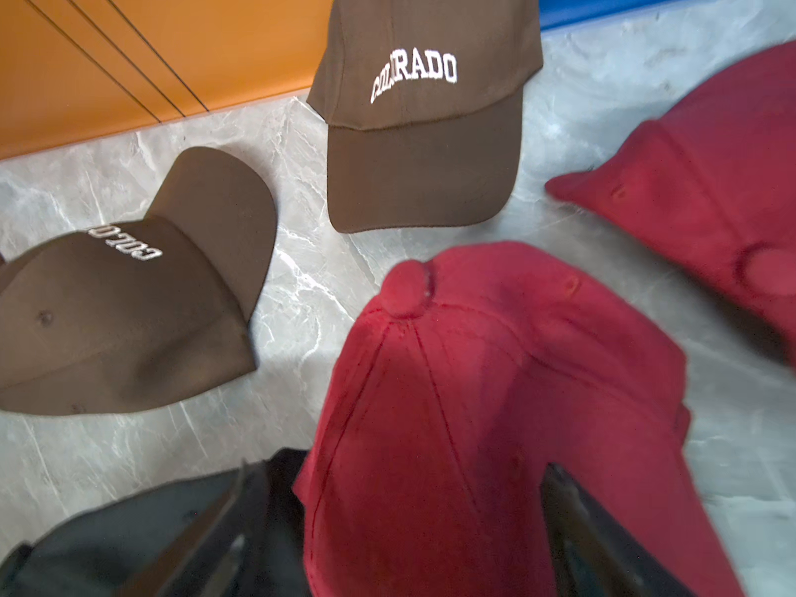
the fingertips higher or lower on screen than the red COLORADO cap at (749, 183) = lower
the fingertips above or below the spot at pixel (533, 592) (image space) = above
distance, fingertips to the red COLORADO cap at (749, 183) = 15 centimeters
